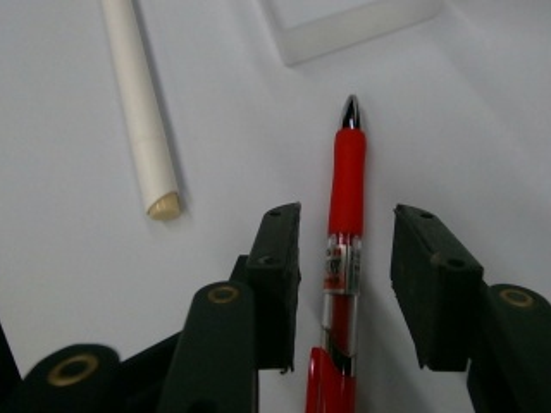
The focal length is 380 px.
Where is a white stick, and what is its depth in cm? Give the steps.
Pixel: (140, 104)
Edge pixels: (124, 113), (159, 105)
Size in pixels = sqrt((159 - 124)^2 + (113 - 105)^2) = 36 px
True size ≈ 1.4 cm
Distance from the camera = focal length * true size / size in pixels = 380 * 1.4 / 36 = 14.8 cm
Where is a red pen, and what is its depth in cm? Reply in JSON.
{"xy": [348, 172], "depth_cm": 13.1}
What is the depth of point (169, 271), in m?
0.134
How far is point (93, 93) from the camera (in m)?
0.160
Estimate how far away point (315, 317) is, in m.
0.126
